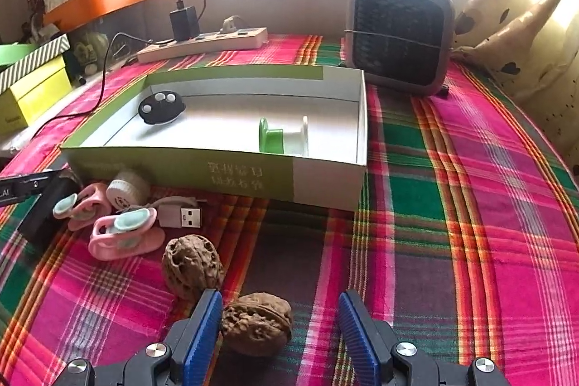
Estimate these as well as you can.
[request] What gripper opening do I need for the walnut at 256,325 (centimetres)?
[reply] 2.8 cm.
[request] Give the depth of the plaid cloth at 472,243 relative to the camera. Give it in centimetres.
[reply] 14.0 cm.
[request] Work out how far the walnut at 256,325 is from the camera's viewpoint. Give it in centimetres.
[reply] 9.9 cm.
